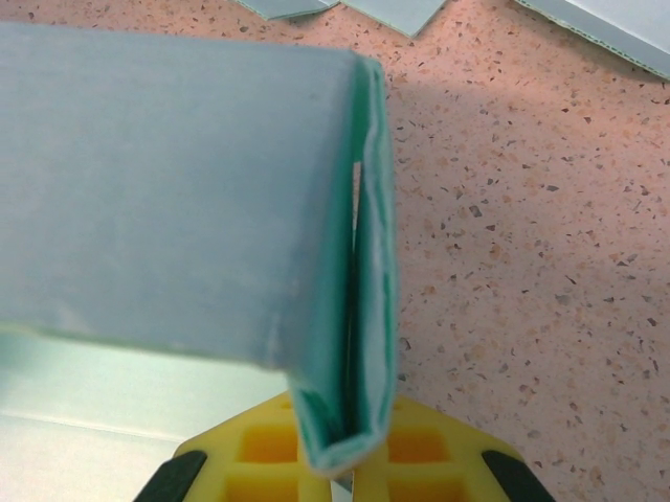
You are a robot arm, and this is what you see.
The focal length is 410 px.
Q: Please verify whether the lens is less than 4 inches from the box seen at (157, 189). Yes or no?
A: yes
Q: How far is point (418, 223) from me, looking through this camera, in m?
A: It's 0.143 meters away.
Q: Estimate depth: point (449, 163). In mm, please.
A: I'd say 148 millimeters.
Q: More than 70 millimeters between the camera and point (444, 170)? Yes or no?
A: yes
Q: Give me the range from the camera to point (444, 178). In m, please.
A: It's about 0.147 meters away.
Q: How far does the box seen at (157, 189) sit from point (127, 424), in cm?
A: That's roughly 10.0 centimeters.
